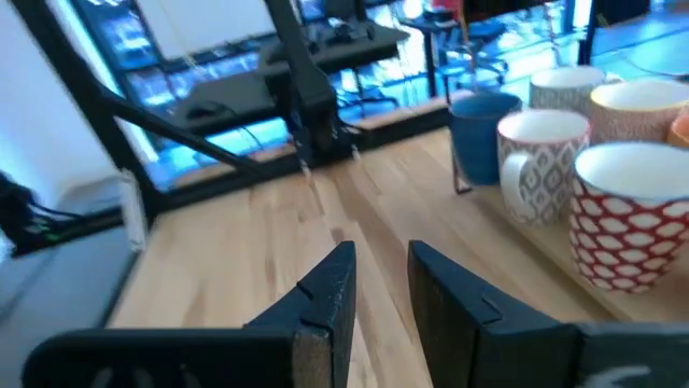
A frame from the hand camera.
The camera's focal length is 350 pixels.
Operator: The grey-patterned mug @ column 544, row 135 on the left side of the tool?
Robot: No.
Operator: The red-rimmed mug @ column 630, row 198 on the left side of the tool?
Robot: No.
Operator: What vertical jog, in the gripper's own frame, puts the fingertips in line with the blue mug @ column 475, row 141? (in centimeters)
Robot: 3.3 down
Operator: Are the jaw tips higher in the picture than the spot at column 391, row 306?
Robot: Yes.
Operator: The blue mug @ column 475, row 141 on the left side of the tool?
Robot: No.
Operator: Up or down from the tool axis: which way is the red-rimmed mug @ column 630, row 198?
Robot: down
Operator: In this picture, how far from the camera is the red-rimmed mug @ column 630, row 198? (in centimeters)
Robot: 23.6
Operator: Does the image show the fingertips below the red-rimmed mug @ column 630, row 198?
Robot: Yes.
